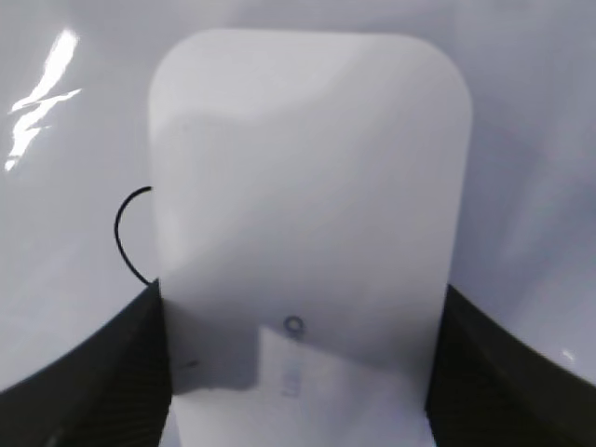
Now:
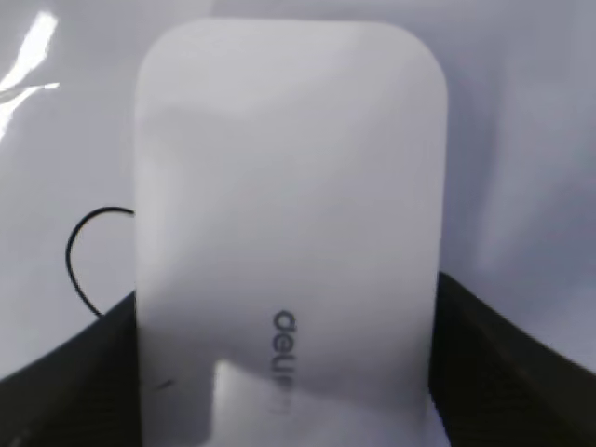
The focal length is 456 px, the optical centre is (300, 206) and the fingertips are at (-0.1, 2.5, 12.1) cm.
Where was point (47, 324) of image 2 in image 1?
[99, 291]
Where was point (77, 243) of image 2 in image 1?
[123, 218]
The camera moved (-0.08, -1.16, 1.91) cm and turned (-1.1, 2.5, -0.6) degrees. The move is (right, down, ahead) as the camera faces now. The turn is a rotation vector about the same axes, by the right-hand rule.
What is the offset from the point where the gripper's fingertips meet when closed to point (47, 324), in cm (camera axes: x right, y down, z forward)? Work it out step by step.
Match in image 1: (99, 291)
Lens distortion: small
Without the rotation = (99, 291) rotated by (1.1, -2.5, 0.6) degrees = (75, 281)
Parallax in y = 281 - 324 = -43 px
Pixels from centre = 281 - 206 = 75 px
Depth = (focal length * move down - pixels from centre * move ahead) / parallax = (456 * (-1.16) - 75 * 1.91) / (-43) = (-528.96 - 143.25) / (-43) = -672.21 / (-43) = 15.6 cm
Right of the camera ≈ -8.5 cm
Down from the camera ≈ 4.0 cm
From the fingertips = (right, down, depth) - fingertips = (-8.5, 4.0, 15.6) - (-0.1, 2.5, 12.1) = (-8.4, 1.5, 3.5) cm
Would closing now pinch that exact spot? no
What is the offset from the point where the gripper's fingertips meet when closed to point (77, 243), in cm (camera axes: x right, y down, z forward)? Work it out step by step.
Match in image 1: (123, 218)
Lens distortion: small
Without the rotation = (123, 218) rotated by (1.1, -2.5, 0.6) degrees = (100, 207)
Parallax in y = 207 - 243 = -36 px
Pixels from centre = 207 - 206 = 1 px
Depth = (focal length * move down - pixels from centre * move ahead) / parallax = (456 * (-1.16) - 1 * 1.91) / (-36) = (-528.96 - 1.91) / (-36) = -530.87 / (-36) = 14.7 cm
Right of the camera = (x - centre x) * depth / focal length = (77 - 300) * 14.7 / 456 = -7.2 cm
Down from the camera = (y - centre y) * depth / focal length = (243 - 206) * 14.7 / 456 = 1.2 cm
From the fingertips = (right, down, depth) - fingertips = (-7.2, 1.2, 14.7) - (-0.1, 2.5, 12.1) = (-7.1, -1.3, 2.6) cm
Would closing now pinch that exact spot? no
